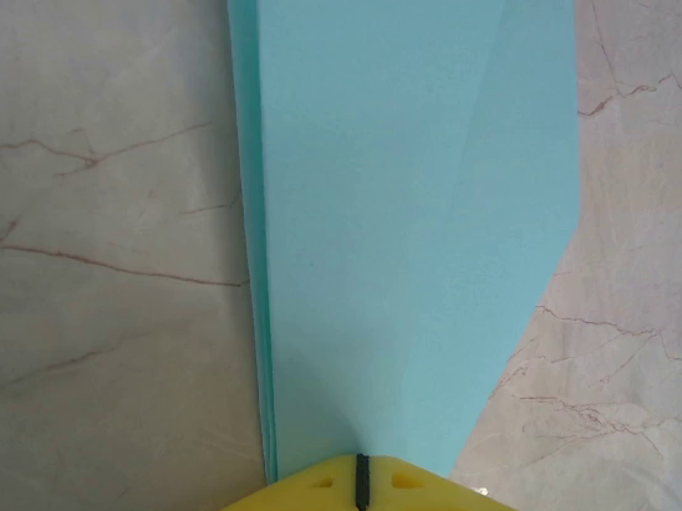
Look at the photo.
Euclidean distance to the turquoise paper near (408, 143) from fingertips (metres) = 0.065
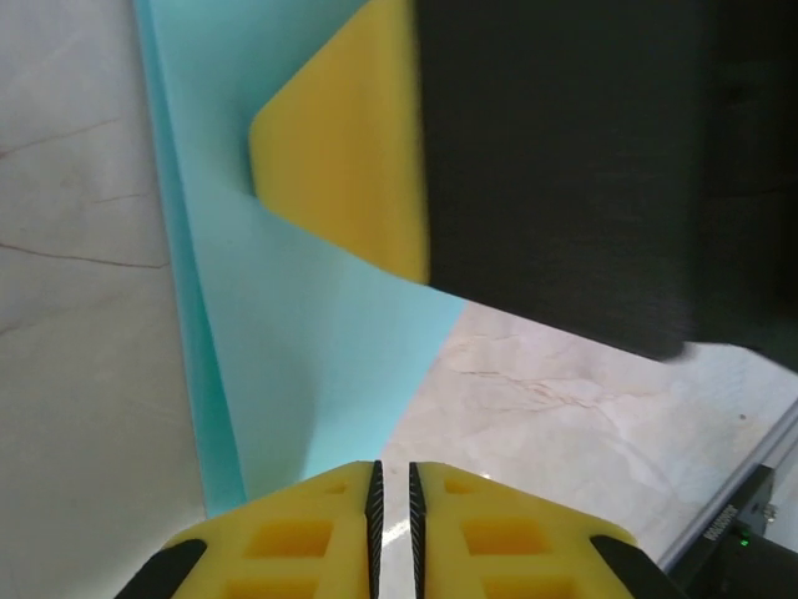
Euclidean distance to the turquoise paper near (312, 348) from fingertips (metres) = 0.033
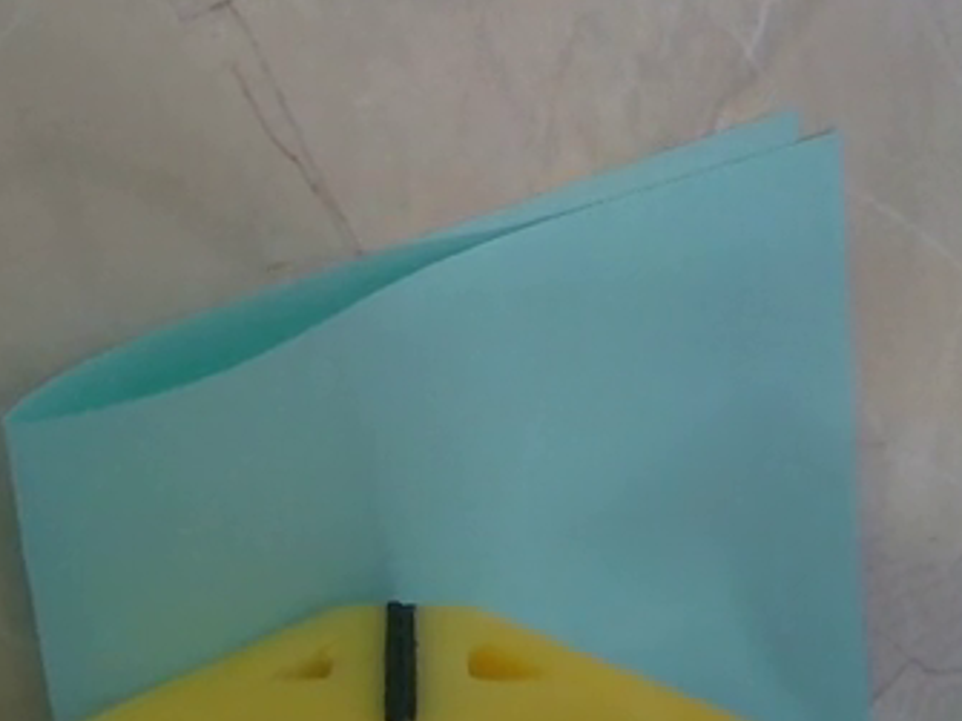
Euclidean distance to the paper near (564, 412) from fingertips (metres) = 0.027
